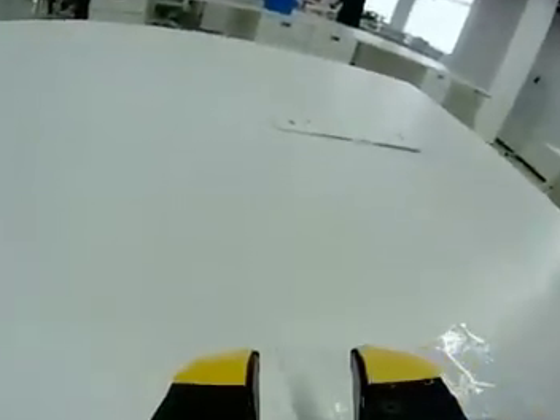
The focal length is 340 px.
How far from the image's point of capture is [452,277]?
1.066 ft

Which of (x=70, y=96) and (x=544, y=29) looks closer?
(x=70, y=96)

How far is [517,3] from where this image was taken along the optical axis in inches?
113.70

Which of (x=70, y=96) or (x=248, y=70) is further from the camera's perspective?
(x=248, y=70)

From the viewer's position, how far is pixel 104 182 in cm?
28.4

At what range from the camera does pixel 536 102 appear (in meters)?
3.747

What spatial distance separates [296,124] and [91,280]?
389 mm

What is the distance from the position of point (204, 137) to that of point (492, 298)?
1.274 feet

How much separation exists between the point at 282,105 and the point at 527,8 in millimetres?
4455

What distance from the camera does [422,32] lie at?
4.615 metres

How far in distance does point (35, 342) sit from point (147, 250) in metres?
0.114

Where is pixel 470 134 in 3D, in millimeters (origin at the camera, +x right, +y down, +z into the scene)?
(593, -233, 915)

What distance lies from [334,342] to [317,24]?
8.258ft

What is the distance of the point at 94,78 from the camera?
1.483 ft

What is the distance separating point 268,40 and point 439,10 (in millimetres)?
4026

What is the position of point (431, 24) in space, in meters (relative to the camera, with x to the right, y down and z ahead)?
(2.461, -3.034, 4.506)

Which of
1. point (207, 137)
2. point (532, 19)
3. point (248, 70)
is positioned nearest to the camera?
point (207, 137)

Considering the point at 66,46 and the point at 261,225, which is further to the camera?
the point at 66,46

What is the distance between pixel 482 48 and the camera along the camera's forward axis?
350.4 centimetres

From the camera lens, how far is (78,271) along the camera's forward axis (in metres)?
0.207

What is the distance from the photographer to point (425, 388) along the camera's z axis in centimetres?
7.4

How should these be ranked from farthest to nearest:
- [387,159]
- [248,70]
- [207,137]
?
[248,70], [387,159], [207,137]

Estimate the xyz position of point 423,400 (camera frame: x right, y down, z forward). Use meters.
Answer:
(0.035, 0.049, 0.069)
